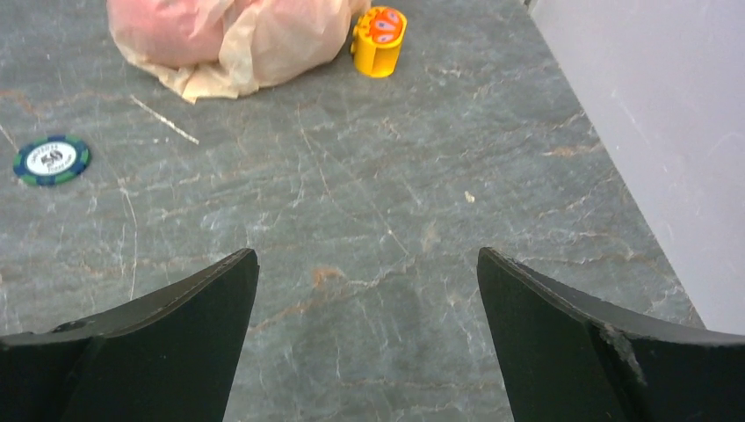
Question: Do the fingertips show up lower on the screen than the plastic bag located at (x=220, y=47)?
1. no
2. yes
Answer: 2

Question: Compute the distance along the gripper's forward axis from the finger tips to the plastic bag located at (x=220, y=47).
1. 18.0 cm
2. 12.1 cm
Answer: 1

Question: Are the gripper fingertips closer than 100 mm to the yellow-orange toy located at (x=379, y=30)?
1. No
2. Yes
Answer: 1

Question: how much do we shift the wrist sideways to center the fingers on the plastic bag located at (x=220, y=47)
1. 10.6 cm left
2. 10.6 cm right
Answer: 1

